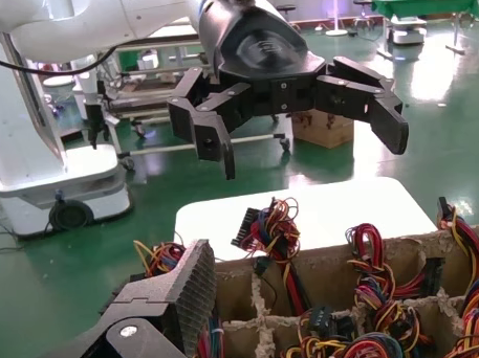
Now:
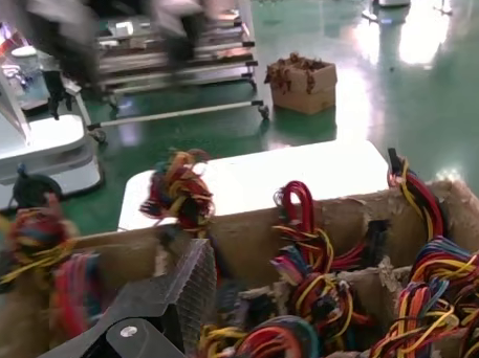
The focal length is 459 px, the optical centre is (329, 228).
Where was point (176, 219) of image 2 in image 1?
[268, 252]
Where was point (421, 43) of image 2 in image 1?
[434, 80]
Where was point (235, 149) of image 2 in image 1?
[260, 180]
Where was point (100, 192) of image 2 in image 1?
[128, 217]
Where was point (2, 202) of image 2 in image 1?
[39, 225]
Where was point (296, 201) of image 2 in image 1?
[366, 240]
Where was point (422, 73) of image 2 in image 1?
[436, 110]
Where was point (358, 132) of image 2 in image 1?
[376, 165]
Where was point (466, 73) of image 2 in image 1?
out of view
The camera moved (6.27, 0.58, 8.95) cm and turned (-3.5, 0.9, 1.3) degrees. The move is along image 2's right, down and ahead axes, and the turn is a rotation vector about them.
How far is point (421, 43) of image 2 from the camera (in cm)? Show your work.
Match in image 1: (434, 80)
Lens distortion: small
Corrected for the turn = (434, 80) rotated by (3.5, -0.9, -1.3) degrees = (425, 47)
Disparity in x = 425 - 421 = 4 px, too small to triangulate
Depth by eye ~ 419.3 cm
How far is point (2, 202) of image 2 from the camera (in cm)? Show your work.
Match in image 1: (39, 225)
Lens distortion: small
Corrected for the turn = (39, 225) rotated by (3.5, -0.9, -1.3) degrees = (28, 203)
Disparity in x = 28 - 2 = 26 px
Pixels from centre = 28 - 329 = -301 px
Depth = (focal length * move right - pixels from centre * move ahead) / disparity = (459 * 6.27 - (-301) * 8.95) / 26 = (2877.93 - (-2693.95)) / 26 = 5571.88 / 26 = 214.3 cm
